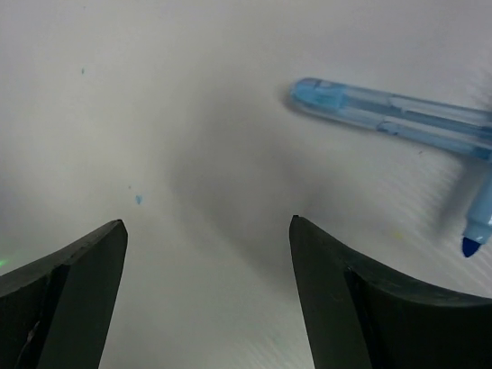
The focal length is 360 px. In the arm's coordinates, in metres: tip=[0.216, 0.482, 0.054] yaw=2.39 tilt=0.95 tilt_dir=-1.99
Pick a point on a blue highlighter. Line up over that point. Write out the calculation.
Blue highlighter: pixel (459, 130)
Spot straight below the gripper: (226, 222)
Offset right in the image: about 0.093 m
Offset up in the image: about 0.037 m
Image right, in the arm's axes = (cos(yaw), sin(yaw)) = (cos(2.39), sin(2.39)) = (-0.731, 0.683)
Image up, in the arm's axes = (-sin(yaw), cos(yaw)) = (-0.683, -0.731)
Move = offset right * image right + offset up * image up = 0.093 * (-0.731, 0.683) + 0.037 * (-0.683, -0.731) = (-0.093, 0.036) m
New position = tip + move = (0.216, 0.482) + (-0.093, 0.036) = (0.123, 0.518) m
Length of the move = sqrt((-0.093)^2 + 0.036^2) = 0.100 m
Lined up before moving (within 0.02 m)? 0.100 >= 0.02, so no
